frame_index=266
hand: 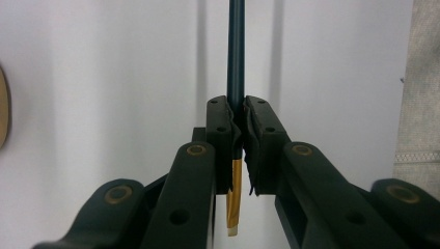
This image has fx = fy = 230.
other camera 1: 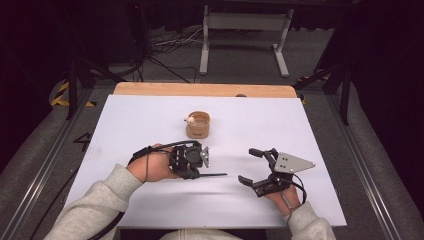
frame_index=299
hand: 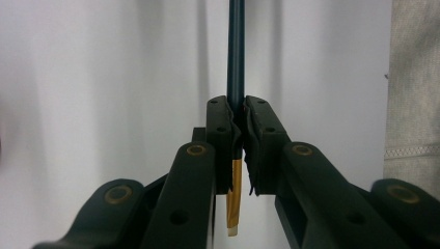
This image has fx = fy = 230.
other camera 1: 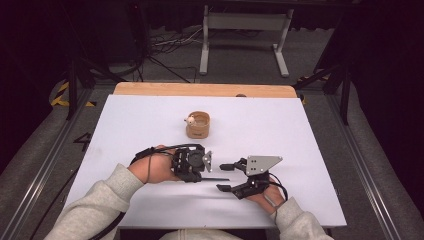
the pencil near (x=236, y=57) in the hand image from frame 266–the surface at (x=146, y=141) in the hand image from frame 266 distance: 10.7 cm
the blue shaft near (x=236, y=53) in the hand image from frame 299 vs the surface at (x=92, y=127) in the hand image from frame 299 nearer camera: the blue shaft near (x=236, y=53) in the hand image from frame 299
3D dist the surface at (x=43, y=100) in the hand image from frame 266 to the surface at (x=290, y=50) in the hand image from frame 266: 18.8 cm
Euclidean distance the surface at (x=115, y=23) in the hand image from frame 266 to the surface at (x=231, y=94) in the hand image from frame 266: 12.3 cm
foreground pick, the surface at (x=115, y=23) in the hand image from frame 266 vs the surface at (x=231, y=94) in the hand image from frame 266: the surface at (x=231, y=94) in the hand image from frame 266
